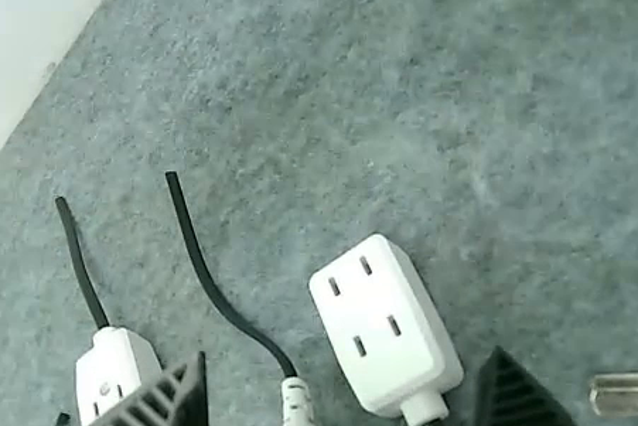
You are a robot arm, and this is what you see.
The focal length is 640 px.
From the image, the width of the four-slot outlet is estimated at 3 centimeters.
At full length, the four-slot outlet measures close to 6 centimeters.
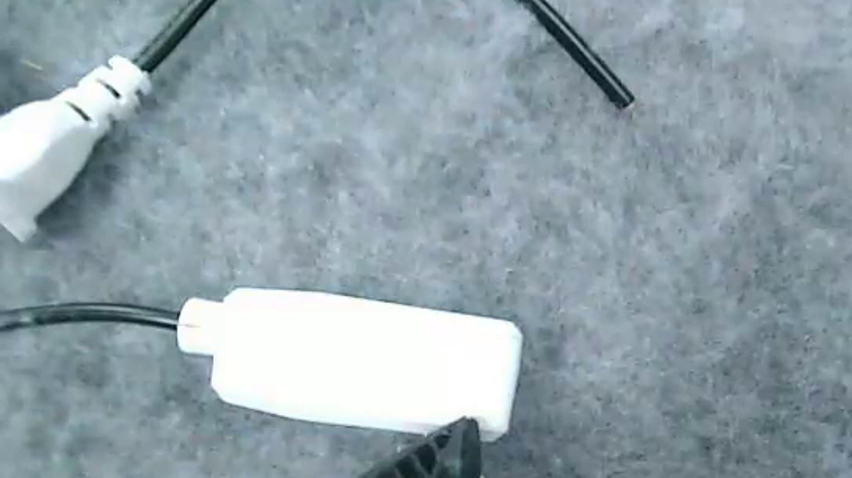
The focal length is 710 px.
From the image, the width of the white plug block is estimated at 2 centimeters.
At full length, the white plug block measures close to 6 centimeters.
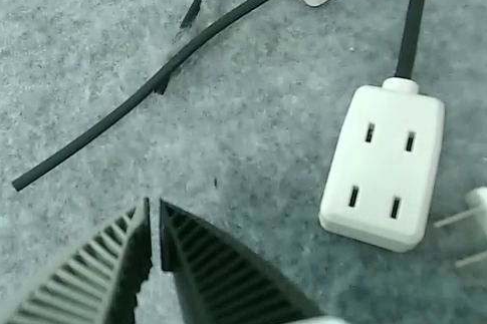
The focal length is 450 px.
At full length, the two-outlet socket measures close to 6 centimeters.
